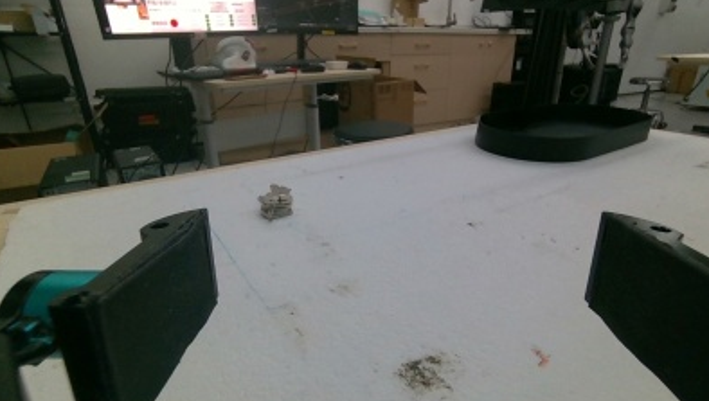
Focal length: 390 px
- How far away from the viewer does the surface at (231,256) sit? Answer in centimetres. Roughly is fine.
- 26 centimetres
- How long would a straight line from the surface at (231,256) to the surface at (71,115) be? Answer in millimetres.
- 2708 millimetres
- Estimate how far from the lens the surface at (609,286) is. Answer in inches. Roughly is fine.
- 3 inches
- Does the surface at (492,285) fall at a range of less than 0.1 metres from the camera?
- no
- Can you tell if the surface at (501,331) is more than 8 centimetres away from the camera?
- yes
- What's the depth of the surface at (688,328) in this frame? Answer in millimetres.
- 67 millimetres
